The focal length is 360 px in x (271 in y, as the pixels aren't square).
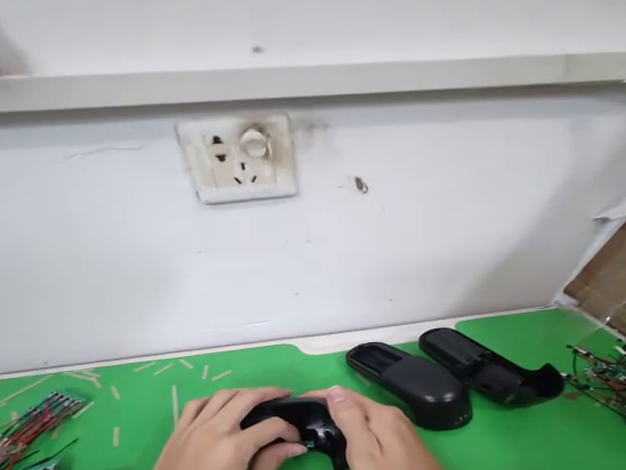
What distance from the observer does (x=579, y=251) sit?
45.3cm

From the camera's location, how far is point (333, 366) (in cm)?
36.6

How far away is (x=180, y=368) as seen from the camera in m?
0.368

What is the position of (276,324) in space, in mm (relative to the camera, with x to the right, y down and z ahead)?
(-46, 148, 430)

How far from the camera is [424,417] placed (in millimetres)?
290

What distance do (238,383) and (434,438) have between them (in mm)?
200

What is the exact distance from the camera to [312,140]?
0.321 metres

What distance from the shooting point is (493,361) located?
34.7 centimetres

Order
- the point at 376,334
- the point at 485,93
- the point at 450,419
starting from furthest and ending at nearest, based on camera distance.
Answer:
1. the point at 376,334
2. the point at 485,93
3. the point at 450,419

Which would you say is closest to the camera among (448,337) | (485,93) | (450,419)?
(450,419)

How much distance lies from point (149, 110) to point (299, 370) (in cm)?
33.5

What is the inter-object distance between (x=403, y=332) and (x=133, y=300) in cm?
31.5

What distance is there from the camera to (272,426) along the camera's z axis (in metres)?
0.229

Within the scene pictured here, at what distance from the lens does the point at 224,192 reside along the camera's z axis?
322 millimetres

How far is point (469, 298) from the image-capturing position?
1.530 ft

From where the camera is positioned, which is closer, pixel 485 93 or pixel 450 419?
pixel 450 419

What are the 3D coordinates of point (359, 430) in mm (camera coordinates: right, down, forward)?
(32, 177, 220)

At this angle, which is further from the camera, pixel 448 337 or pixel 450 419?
pixel 448 337

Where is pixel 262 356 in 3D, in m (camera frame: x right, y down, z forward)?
(-0.058, 0.183, 0.385)

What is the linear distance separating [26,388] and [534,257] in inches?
23.98

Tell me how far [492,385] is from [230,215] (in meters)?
0.332

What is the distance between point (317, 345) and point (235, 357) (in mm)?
97
